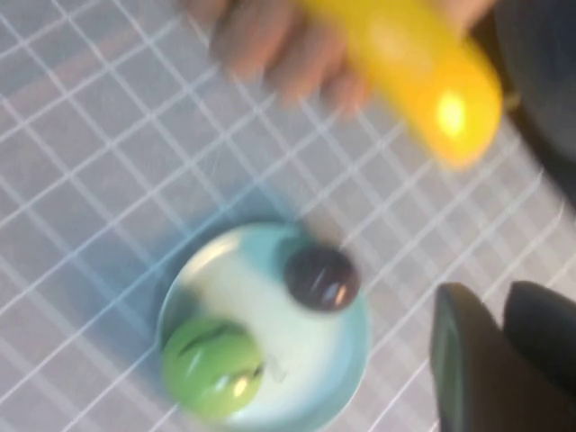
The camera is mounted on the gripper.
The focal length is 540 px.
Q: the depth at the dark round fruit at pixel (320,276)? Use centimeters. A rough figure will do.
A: 43
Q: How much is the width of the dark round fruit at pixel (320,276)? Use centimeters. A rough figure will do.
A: 6
